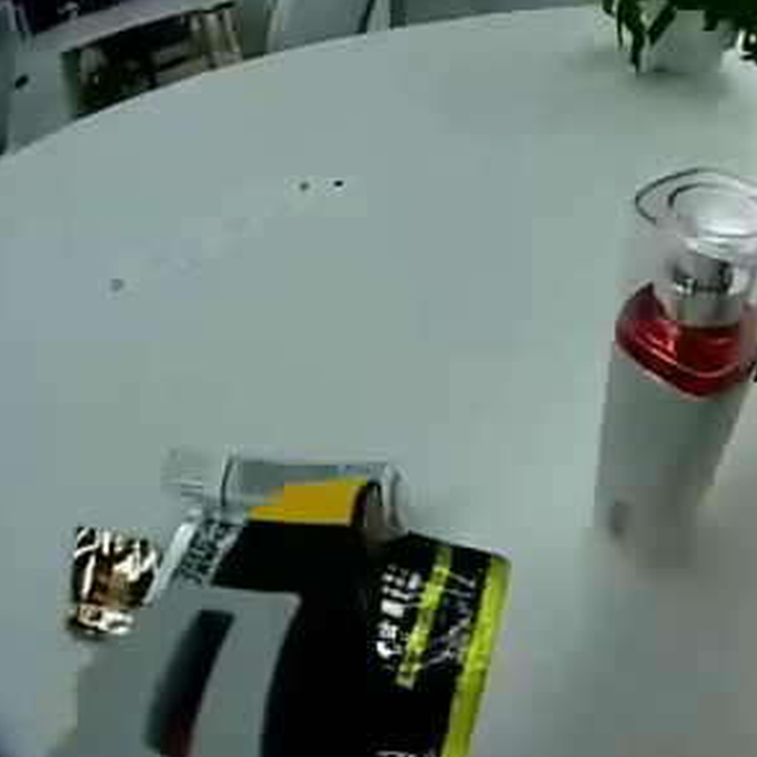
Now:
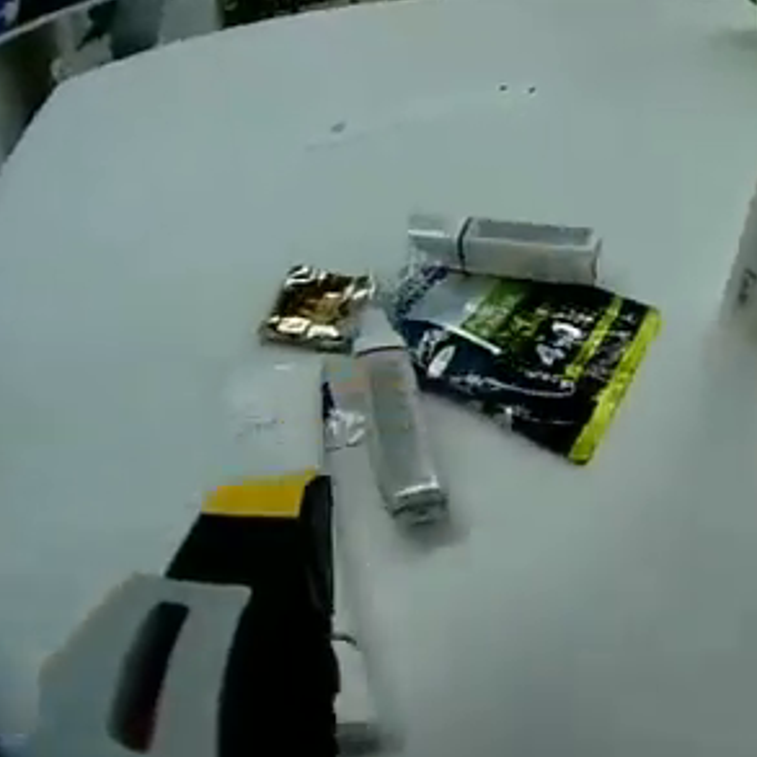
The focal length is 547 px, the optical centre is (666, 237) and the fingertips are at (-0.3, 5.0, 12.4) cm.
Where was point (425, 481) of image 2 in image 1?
out of view
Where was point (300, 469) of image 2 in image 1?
out of view
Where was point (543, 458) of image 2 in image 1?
out of view
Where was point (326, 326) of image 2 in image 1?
[120, 612]
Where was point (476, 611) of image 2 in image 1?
out of view
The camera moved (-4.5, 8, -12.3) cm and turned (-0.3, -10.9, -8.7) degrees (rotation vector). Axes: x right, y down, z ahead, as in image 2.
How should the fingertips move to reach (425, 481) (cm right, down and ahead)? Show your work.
Match in image 1: out of view, so can't triangulate
Depth ≈ 18.4 cm
Right of the camera ≈ -9.5 cm
Down from the camera ≈ 9.6 cm
From the fingertips = (right, down, depth) − fingertips = (-9.5, 9.6, 18.4) − (-0.3, 5.0, 12.4) = (-9.2, 4.6, 6.0) cm
Between the fingers? no
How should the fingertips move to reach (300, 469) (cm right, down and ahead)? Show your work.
Match in image 1: out of view, so can't triangulate
Depth ≈ 19.4 cm
Right of the camera ≈ -16.9 cm
Down from the camera ≈ 10.7 cm
From the fingertips = (right, down, depth) − fingertips = (-16.9, 10.7, 19.4) − (-0.3, 5.0, 12.4) = (-16.6, 5.7, 7.0) cm
Between the fingers? no
